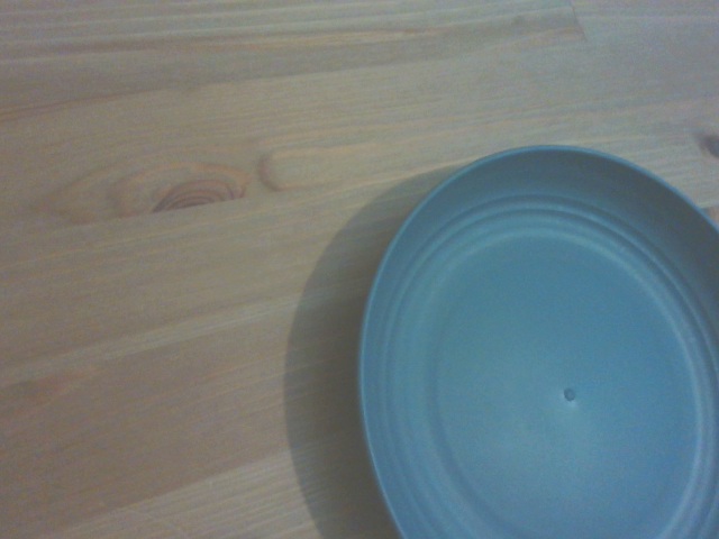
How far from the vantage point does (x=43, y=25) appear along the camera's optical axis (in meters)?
0.24

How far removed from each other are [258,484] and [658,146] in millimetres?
248

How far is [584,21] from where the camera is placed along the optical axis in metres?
0.34

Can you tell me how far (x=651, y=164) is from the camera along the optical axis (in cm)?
32.9

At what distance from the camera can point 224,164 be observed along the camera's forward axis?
0.831ft

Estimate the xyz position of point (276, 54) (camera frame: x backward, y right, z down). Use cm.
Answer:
(-27.3, -3.2, -8.9)

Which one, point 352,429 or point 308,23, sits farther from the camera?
point 308,23

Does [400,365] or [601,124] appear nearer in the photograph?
[400,365]

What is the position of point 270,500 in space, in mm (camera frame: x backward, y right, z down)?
(-228, -29, 75)

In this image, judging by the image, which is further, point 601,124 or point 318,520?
point 601,124

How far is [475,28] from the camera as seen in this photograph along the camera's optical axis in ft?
1.03

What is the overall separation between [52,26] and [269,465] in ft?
0.57

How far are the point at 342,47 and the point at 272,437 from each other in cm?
16.1

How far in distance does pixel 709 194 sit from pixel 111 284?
0.921 ft

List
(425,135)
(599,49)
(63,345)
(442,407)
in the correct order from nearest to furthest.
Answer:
(63,345)
(442,407)
(425,135)
(599,49)

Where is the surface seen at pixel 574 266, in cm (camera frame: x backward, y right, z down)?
(-28.6, 9.1, -0.5)

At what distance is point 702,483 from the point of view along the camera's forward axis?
0.880 ft

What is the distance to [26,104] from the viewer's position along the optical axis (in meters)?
0.23

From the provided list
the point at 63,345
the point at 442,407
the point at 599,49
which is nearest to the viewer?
the point at 63,345

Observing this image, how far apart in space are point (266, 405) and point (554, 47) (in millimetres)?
219

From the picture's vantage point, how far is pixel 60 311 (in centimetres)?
22.1

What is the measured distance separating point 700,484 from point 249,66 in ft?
0.79

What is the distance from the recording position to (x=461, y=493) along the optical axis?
0.24 meters
